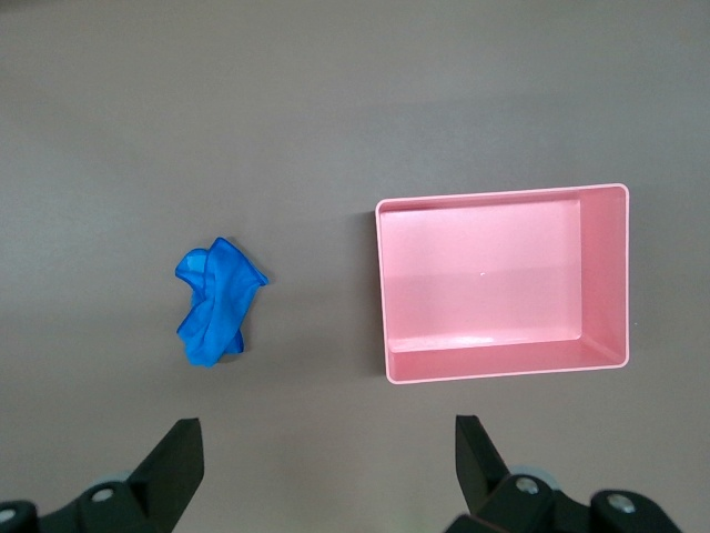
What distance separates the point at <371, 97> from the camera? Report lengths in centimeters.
61.1 cm

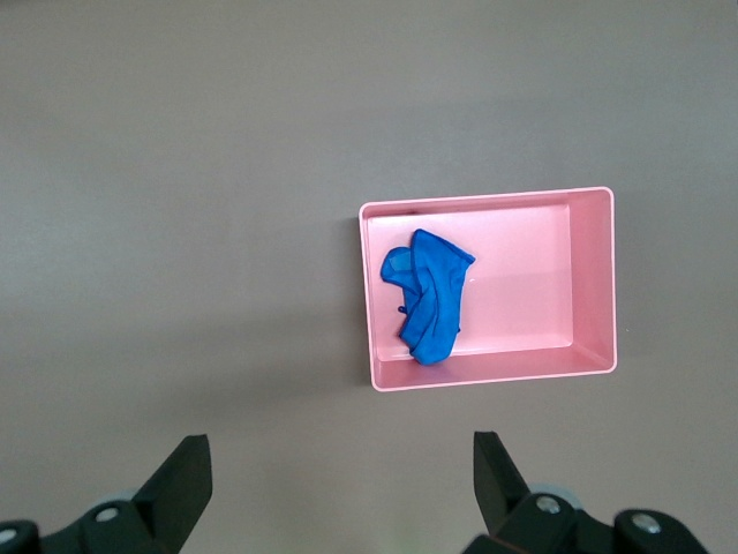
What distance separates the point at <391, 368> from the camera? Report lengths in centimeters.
64.2 cm

